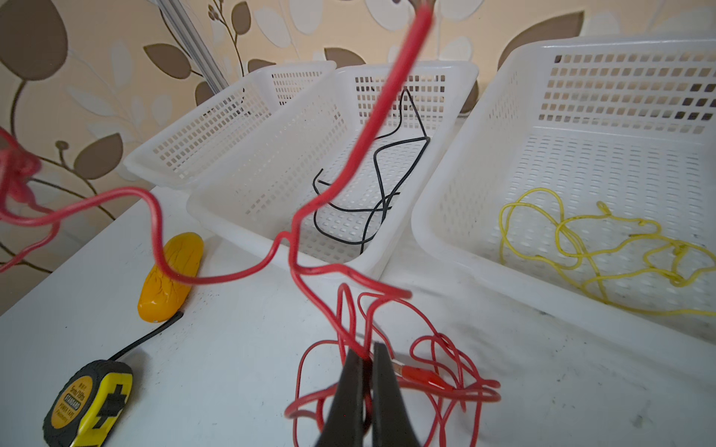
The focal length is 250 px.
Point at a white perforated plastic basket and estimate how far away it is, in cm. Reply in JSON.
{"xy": [177, 157], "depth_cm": 49.2}
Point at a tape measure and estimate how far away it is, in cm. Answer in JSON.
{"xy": [90, 401], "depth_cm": 24.4}
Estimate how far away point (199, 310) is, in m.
0.33
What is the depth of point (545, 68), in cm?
33.8
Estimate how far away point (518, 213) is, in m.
0.30
